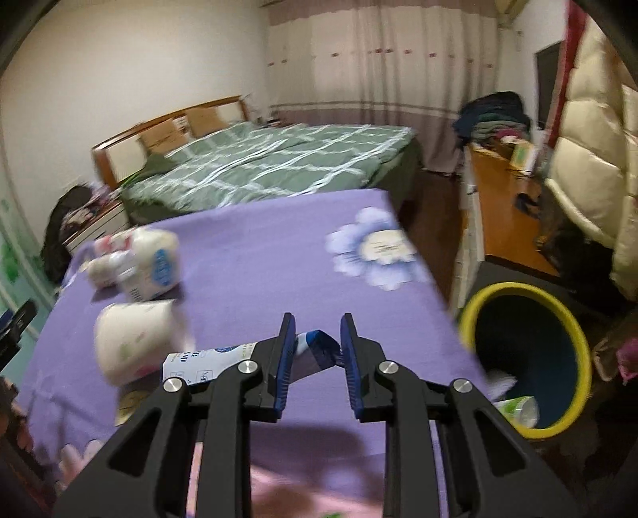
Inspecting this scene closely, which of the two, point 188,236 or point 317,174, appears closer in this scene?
point 188,236

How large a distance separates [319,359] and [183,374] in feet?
0.243

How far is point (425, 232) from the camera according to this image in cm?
164.8

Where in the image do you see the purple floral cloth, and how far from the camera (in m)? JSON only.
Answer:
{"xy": [258, 259], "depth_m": 0.295}

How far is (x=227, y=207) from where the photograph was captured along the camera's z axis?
1.204 ft

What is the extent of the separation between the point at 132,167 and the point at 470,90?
138.71 inches

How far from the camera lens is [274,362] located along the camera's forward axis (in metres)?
0.081

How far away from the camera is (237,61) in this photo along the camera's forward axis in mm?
2210

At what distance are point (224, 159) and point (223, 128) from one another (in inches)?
45.95

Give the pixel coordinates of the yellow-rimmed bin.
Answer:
[526,358]

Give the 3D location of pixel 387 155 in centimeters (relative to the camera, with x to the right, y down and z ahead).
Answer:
(39.7, -58.9, 124.0)

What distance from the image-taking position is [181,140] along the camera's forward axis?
185.6 centimetres

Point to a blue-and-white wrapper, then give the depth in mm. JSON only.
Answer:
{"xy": [223, 358], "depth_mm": 113}

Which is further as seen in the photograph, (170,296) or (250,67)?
(250,67)

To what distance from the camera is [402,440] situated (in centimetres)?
4.5

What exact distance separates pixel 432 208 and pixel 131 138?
109.71 inches

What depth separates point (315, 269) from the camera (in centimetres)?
27.4

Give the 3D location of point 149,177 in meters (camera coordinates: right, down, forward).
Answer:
(-1.261, -0.633, 1.465)

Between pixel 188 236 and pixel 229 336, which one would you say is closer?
pixel 229 336

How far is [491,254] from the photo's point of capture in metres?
0.521
